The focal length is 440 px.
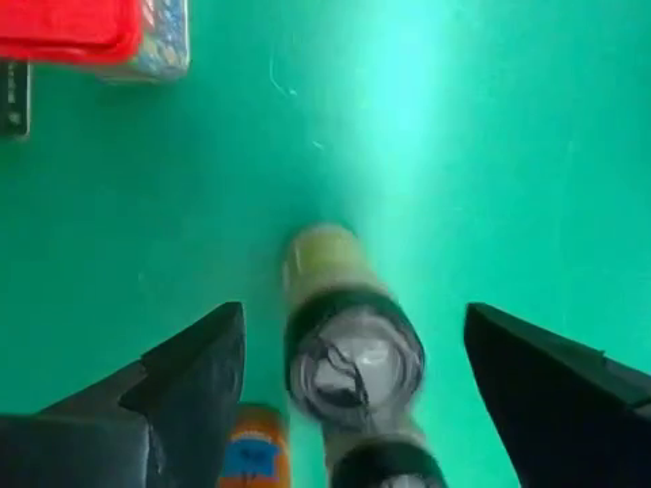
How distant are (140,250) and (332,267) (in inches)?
4.39

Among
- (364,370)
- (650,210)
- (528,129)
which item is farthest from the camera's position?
(650,210)

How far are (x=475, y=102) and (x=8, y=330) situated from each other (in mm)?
268

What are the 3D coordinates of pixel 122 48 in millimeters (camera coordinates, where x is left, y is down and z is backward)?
(56, -54, -120)

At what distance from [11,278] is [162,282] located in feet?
0.247

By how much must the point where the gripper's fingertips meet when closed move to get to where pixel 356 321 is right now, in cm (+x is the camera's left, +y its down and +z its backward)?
(-0.1, 0.3, -1.6)

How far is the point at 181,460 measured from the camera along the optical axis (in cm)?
6.7

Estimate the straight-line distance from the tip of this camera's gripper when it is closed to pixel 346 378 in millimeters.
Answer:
27

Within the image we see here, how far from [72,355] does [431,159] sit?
0.219 m

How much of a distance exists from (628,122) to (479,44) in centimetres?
9.2

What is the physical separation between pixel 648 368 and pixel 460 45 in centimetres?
23.4

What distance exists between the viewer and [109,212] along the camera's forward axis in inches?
8.45

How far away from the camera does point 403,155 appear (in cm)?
22.2

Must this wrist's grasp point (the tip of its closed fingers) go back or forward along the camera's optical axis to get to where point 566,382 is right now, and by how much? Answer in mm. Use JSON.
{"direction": "back", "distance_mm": 38}

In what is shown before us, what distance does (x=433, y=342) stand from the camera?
0.257 meters

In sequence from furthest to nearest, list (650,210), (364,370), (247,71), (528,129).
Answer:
1. (650,210)
2. (528,129)
3. (247,71)
4. (364,370)

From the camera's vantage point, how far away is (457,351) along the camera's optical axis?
0.856ft

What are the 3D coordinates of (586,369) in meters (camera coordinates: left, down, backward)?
(-0.042, 0.020, -0.072)

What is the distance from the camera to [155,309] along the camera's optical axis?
0.233 metres

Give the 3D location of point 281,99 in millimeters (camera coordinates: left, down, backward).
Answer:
(21, -68, -208)

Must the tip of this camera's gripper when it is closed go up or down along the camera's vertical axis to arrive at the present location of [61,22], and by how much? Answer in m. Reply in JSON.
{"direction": "up", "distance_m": 0.078}

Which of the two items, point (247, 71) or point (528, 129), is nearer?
point (247, 71)

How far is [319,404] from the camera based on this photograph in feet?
0.426

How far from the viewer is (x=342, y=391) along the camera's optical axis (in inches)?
5.04

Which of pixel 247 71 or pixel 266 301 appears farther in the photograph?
pixel 266 301

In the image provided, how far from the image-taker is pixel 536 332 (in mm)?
89

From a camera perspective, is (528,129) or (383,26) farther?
(528,129)
